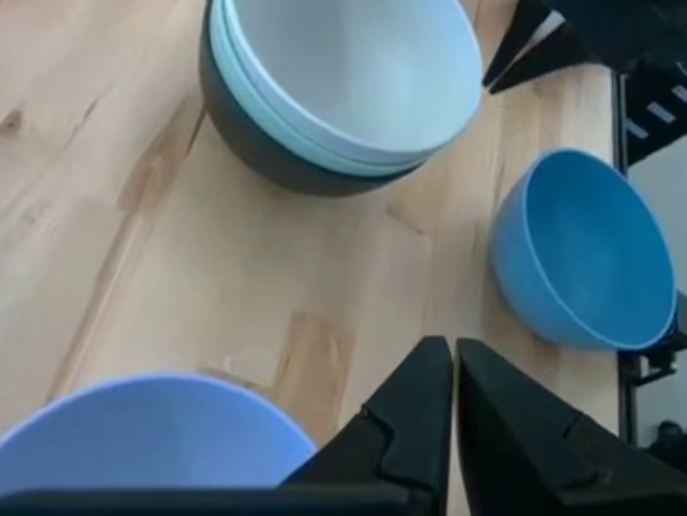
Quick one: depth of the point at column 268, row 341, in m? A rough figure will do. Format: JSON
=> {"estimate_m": 0.35}
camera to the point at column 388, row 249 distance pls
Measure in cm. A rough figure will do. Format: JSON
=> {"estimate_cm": 41}
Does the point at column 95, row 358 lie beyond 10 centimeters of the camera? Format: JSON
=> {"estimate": true}
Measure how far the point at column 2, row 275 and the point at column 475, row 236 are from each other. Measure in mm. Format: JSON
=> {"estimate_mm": 302}
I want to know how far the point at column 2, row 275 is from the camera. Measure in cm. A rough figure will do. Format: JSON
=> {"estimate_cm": 30}
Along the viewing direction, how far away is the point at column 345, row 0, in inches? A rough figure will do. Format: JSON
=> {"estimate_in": 14}
